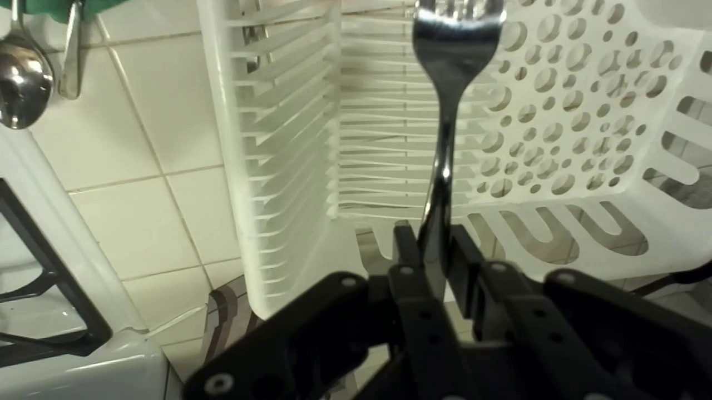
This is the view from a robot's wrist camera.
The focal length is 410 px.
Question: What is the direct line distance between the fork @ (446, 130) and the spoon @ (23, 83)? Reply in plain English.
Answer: The segment joining the fork @ (446, 130) and the spoon @ (23, 83) has a length of 12.2 inches.

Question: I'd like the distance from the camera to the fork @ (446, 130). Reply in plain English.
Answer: The fork @ (446, 130) lies at roughly 5.8 inches from the camera.

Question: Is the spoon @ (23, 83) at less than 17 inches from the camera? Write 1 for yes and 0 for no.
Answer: 1

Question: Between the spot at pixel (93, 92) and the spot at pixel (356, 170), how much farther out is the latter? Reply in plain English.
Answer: The distance from the camera to the spot at pixel (356, 170) minus the distance to the spot at pixel (93, 92) comes out to 2.9 inches.

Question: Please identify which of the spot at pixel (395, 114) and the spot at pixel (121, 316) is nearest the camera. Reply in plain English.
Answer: Looking at the spot at pixel (395, 114) and the spot at pixel (121, 316), the camera sits closer to the spot at pixel (395, 114).

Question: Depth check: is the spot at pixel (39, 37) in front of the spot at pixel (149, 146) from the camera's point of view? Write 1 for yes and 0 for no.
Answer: 1

